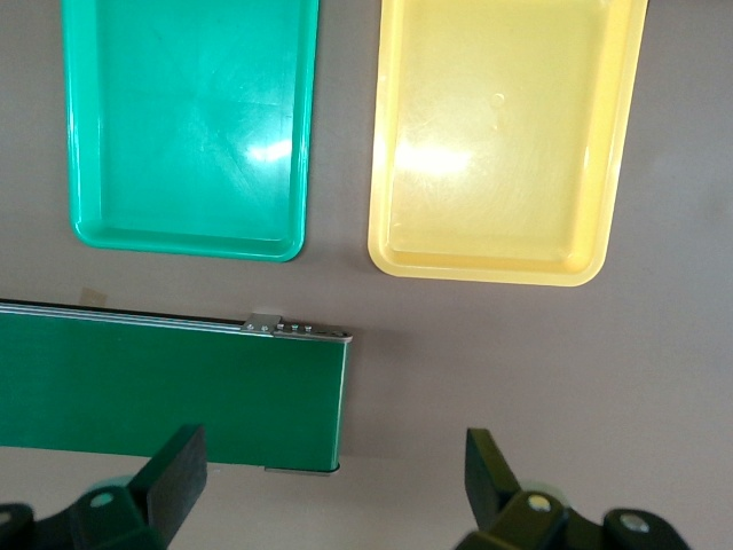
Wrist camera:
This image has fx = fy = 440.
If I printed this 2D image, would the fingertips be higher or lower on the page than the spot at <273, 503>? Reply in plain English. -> The fingertips are higher in the 2D image.
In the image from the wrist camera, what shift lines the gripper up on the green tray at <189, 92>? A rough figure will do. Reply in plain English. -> Approximately 180 mm to the left and 222 mm up.
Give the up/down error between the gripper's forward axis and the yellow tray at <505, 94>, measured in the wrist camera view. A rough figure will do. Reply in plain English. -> 221 mm up relative to the gripper axis.
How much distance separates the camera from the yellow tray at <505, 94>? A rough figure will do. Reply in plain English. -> It's about 481 mm away.
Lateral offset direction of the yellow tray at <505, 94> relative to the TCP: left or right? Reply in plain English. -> I'd say right.
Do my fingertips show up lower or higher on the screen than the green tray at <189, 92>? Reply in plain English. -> The fingertips are lower in the shot.
